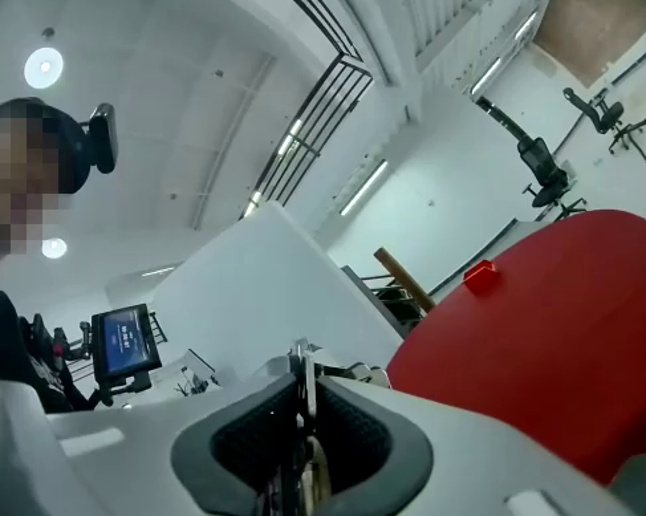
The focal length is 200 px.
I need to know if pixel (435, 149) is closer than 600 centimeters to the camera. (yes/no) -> yes
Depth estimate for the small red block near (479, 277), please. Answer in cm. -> 71.9 centimeters
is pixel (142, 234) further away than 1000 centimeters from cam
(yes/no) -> no
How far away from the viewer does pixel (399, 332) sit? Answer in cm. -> 133.7 centimeters
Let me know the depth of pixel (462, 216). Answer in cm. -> 318.4 centimeters
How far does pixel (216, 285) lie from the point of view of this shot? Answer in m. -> 2.069 meters
